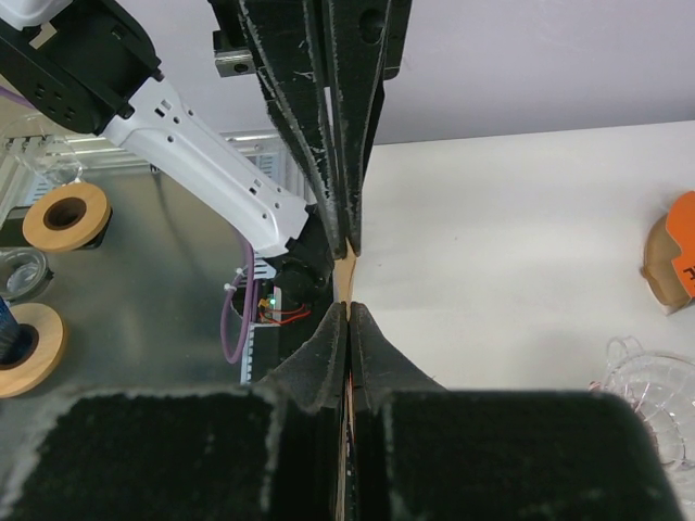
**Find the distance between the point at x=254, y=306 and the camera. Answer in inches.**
It's roughly 22 in from the lens.

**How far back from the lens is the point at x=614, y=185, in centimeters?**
Depth: 65 cm.

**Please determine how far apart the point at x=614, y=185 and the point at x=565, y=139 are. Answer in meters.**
My estimate is 0.11 m.

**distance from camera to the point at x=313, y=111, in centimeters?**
About 14 cm from the camera.

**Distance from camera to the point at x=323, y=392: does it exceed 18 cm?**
nope

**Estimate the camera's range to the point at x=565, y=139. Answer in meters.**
Close to 0.71 m.

